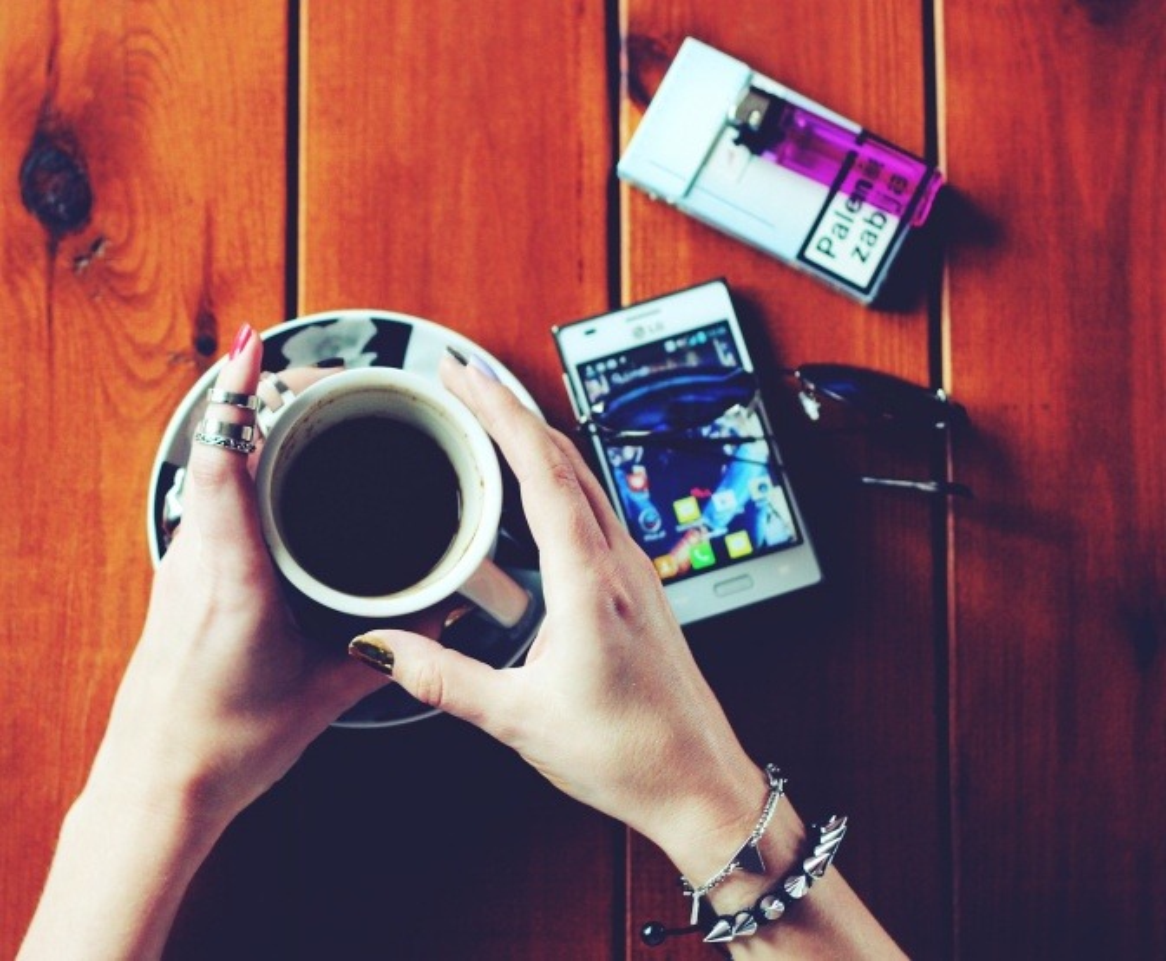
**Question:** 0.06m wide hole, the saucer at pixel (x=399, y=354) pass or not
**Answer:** No.

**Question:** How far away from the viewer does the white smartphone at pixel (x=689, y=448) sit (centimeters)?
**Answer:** ~67.7cm.

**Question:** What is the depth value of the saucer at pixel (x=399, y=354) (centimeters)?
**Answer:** ~65.4cm.

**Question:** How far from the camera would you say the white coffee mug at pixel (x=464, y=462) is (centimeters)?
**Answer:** ~60.3cm.

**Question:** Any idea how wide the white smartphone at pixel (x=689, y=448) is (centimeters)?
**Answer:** ~6.5cm.

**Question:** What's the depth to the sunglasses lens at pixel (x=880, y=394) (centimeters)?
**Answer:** ~67.5cm.

